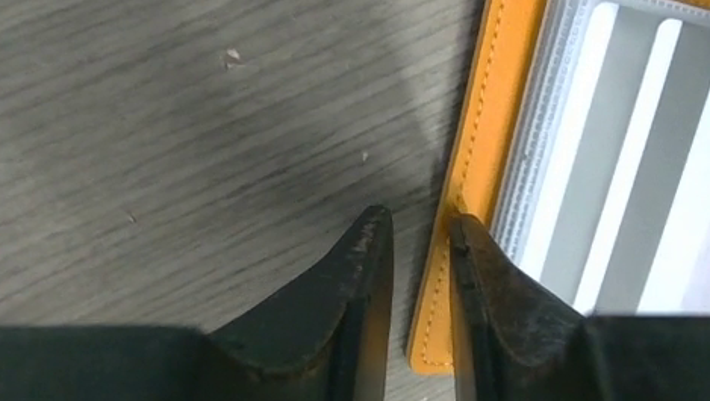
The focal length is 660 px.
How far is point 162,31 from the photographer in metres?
0.130

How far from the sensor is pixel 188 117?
0.449ft

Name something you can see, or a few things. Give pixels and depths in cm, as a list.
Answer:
- card (651, 153): 14.3 cm

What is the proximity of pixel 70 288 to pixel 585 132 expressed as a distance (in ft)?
0.376

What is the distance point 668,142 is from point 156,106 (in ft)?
0.366

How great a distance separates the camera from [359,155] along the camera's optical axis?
5.74 inches

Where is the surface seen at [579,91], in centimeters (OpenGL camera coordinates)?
(4.8, 2.3, -13.4)

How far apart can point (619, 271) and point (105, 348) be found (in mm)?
140

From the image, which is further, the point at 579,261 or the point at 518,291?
the point at 579,261

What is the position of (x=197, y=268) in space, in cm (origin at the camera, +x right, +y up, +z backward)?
(-3.4, -1.5, -14.9)

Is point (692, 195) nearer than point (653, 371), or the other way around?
point (653, 371)

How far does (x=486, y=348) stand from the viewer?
7.0 cm

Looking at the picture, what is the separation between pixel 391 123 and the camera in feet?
0.474

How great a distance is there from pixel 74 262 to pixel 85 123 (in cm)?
3.0

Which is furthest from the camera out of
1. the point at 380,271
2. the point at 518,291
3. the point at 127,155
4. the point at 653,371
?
the point at 127,155

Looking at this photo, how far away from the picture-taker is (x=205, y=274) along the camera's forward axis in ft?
0.492

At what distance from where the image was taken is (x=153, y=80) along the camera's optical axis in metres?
0.133

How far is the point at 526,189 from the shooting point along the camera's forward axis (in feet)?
0.466
